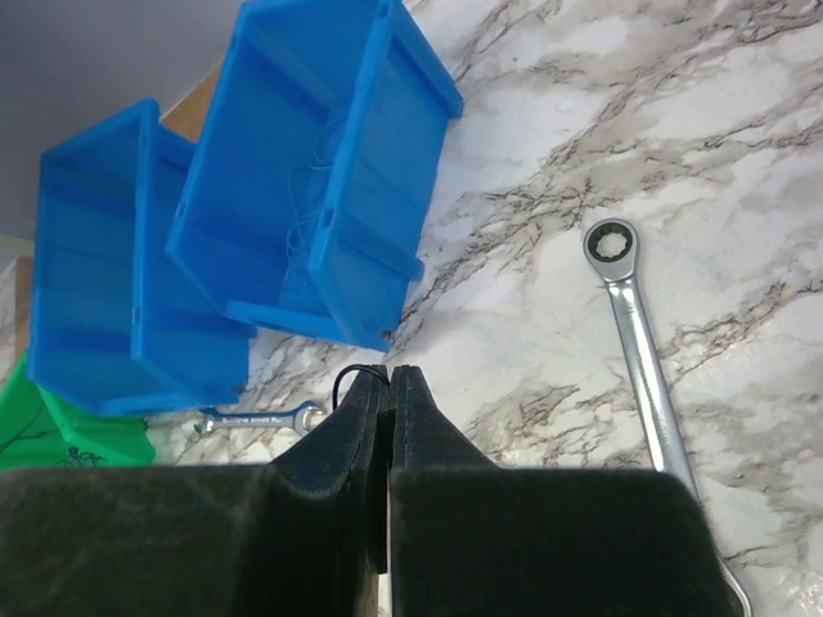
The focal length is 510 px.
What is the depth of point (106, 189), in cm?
48.1
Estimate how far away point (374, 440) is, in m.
0.09
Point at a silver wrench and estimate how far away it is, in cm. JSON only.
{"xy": [615, 269], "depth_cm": 30.5}
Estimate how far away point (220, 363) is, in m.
0.42
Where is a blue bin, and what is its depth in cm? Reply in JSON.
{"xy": [306, 193], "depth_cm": 45.6}
